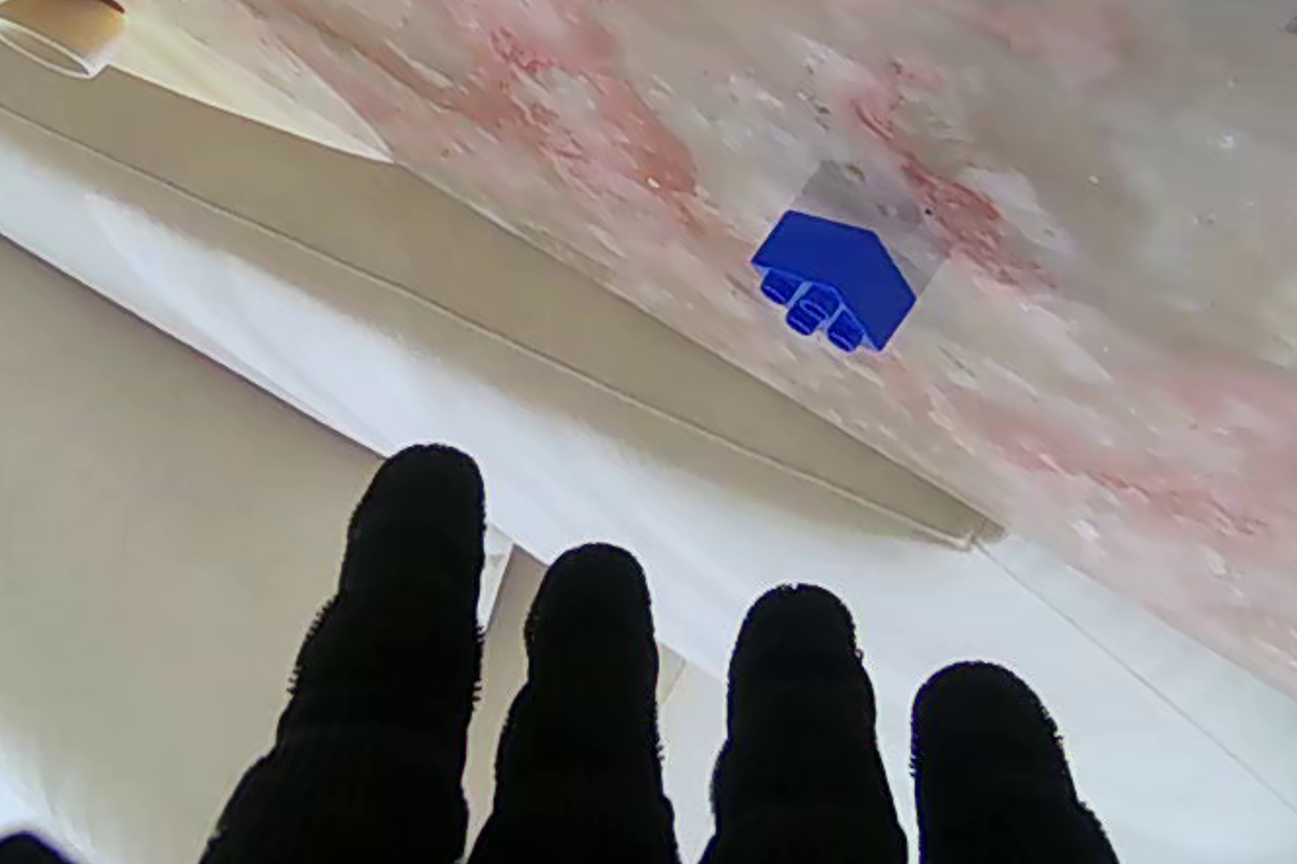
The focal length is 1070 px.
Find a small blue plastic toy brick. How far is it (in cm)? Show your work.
Position in the image: (837, 283)
Opposite edges: (769, 234), (898, 328)
Apparent span = sqrt((898 - 769)^2 + (328 - 234)^2) = 160 px
True span: about 4.2 cm
Distance = focal length * true span / apparent span = 1070 * 4.2 / 160 = 28.1 cm
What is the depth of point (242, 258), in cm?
54.0
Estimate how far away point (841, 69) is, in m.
0.217
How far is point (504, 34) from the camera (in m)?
0.313
